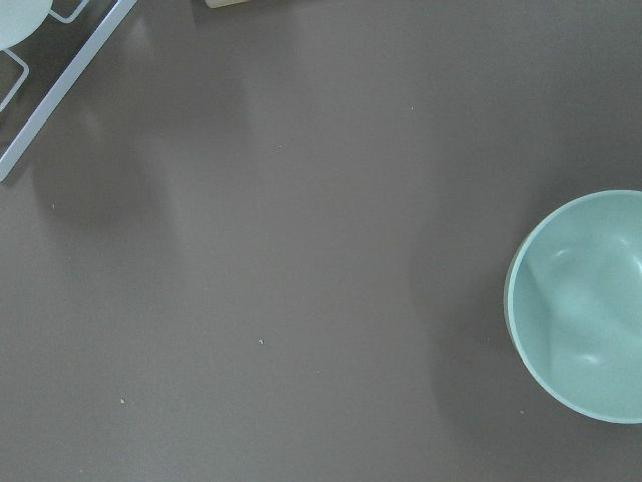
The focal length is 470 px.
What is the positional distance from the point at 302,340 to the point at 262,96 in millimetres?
181

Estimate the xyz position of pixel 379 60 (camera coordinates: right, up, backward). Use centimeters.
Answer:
(4.3, 13.4, -34.3)

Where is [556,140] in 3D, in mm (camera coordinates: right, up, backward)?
(168, 74, -334)

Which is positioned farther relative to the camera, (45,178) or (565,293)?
(45,178)

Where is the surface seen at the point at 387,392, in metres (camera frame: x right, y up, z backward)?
(0.047, -0.105, -0.330)

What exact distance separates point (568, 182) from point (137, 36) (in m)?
0.335

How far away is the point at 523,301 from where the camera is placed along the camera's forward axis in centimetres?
32.1

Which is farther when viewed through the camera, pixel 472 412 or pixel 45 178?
pixel 45 178

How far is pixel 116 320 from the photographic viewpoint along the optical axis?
1.125ft

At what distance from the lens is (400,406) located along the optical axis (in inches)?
12.97

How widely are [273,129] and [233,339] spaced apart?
15.7cm

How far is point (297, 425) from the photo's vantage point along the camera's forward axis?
0.332 m

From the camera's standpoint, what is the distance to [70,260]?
347mm

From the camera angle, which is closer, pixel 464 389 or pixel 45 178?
pixel 464 389

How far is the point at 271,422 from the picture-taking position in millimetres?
333

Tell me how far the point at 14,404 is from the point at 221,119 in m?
0.260

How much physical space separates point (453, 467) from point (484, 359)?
0.078 m

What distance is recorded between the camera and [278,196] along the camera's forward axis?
13.45 inches

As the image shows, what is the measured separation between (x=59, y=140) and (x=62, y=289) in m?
0.113

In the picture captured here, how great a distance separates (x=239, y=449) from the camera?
1.094 feet

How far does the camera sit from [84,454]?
13.35 inches
